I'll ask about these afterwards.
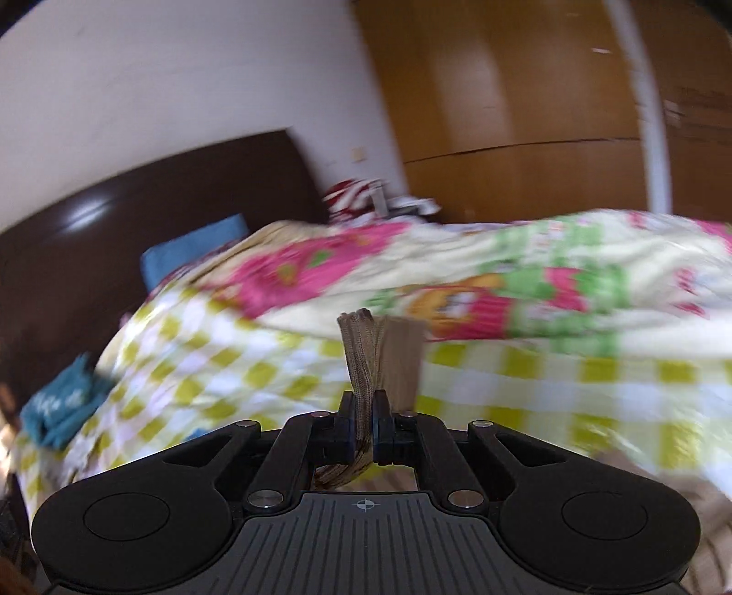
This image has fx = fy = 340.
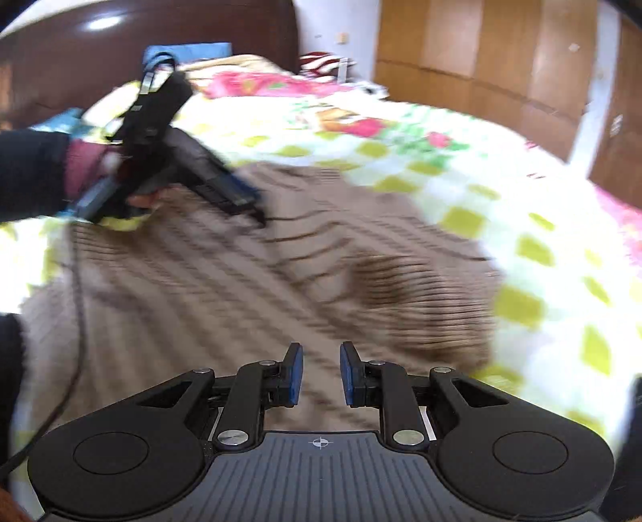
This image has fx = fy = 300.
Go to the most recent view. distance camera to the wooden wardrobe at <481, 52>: 1392 mm
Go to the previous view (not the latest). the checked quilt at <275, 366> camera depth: 637 mm
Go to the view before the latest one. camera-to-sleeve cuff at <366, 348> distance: 140 mm
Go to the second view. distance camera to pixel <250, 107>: 707 mm
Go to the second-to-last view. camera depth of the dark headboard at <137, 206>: 874 mm
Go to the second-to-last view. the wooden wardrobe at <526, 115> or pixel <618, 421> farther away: The wooden wardrobe at <526, 115>
